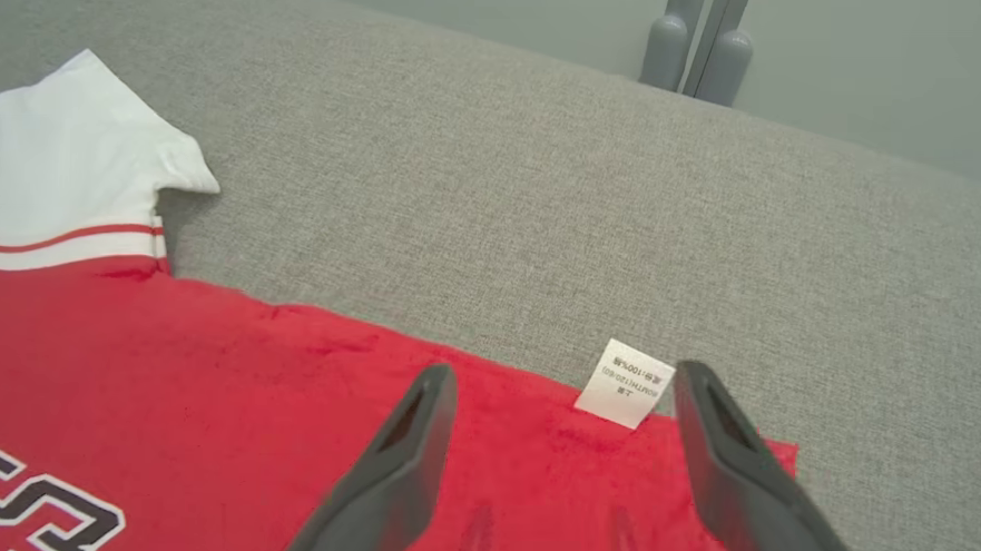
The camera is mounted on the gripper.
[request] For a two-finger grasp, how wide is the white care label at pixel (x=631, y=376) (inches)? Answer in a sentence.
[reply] The real-world width of the white care label at pixel (x=631, y=376) is close to 1 inch.
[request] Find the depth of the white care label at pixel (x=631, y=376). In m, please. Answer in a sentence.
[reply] From the viewpoint of this photo, the white care label at pixel (x=631, y=376) is 0.20 metres away.
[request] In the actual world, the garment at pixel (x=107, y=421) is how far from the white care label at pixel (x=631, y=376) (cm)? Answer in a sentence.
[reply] The 3D distance between the garment at pixel (x=107, y=421) and the white care label at pixel (x=631, y=376) comes to 20 centimetres.
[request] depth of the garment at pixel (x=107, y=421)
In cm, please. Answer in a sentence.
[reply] Along the camera's viewing axis, the garment at pixel (x=107, y=421) is 20 centimetres out.
